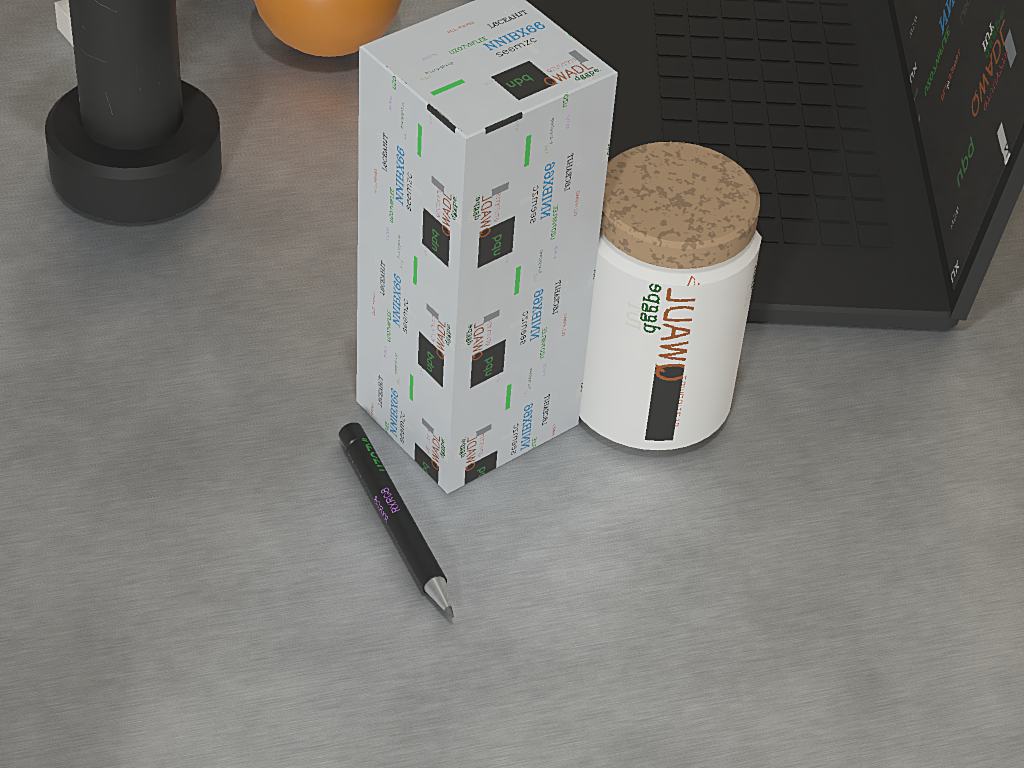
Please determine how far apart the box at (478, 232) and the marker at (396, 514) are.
Somewhere around 145 mm.
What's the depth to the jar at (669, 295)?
910 mm from the camera.
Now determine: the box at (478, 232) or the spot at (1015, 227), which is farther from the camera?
I'd go with the spot at (1015, 227).
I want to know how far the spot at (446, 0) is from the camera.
It's about 1226 mm away.
